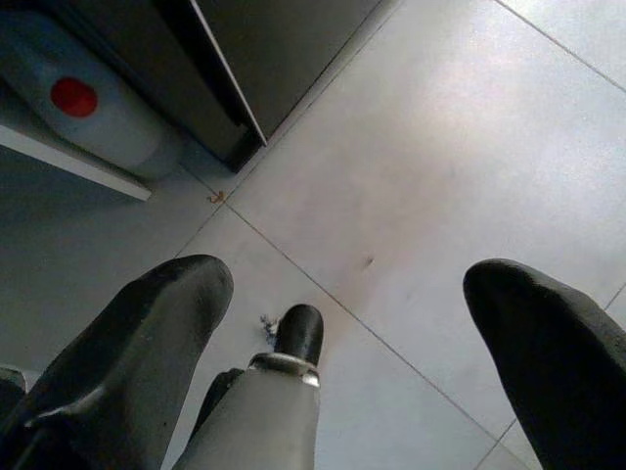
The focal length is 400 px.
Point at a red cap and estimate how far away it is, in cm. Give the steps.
Position in the image: (94, 104)
Edge pixels: (64, 112), (84, 82)
Size in the image = √((84 - 64)² + (112 - 82)²) = 36 px
Physical size ≈ 4.2 cm
Depth = focal length × physical size / size in the image = 400 × 4.2 / 36 = 46.7 cm
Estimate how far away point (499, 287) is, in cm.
9.0
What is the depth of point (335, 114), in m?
0.666
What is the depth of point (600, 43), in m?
0.647
